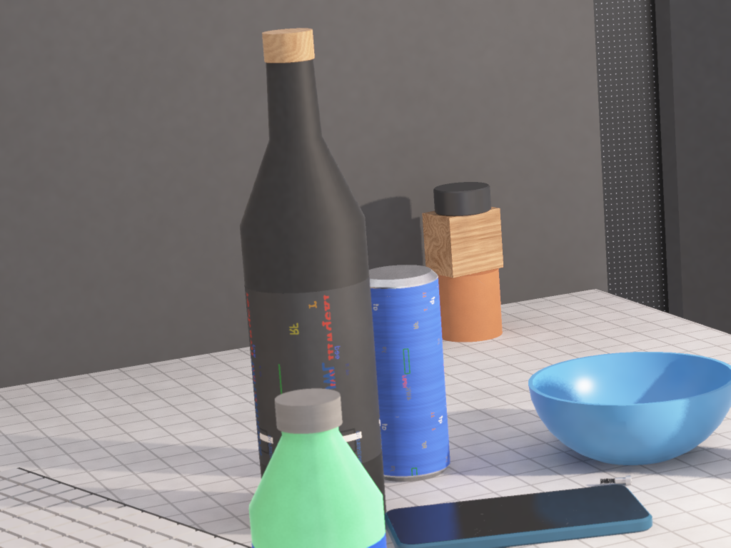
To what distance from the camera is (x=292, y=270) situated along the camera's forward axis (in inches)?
50.46

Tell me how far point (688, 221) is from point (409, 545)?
2.83m

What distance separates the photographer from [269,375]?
4.279 feet

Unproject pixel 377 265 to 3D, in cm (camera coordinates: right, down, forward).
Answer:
(1.0, -0.8, 184.2)

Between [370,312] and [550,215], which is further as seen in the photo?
[550,215]

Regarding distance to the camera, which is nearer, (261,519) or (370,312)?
(261,519)

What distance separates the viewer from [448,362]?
1.71 m

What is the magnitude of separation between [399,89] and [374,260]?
145 mm

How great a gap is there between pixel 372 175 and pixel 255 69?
138 mm

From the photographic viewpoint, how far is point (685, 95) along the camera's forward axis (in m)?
3.98

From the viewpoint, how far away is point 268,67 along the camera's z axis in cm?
128.8

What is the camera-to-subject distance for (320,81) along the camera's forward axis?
70.68 inches

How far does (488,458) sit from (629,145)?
268.6cm

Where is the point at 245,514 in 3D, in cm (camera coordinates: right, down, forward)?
(-7.5, 15.1, 136.5)

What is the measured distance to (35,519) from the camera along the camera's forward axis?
133.0 cm

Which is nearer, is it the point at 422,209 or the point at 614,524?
the point at 614,524

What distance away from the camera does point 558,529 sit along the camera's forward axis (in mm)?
1269
